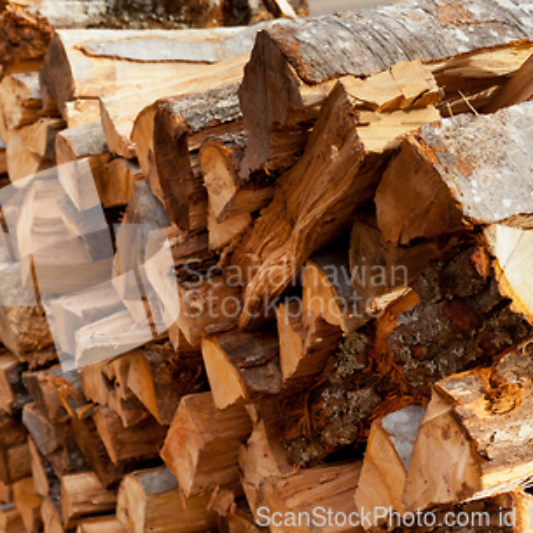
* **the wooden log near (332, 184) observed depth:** 90.3cm
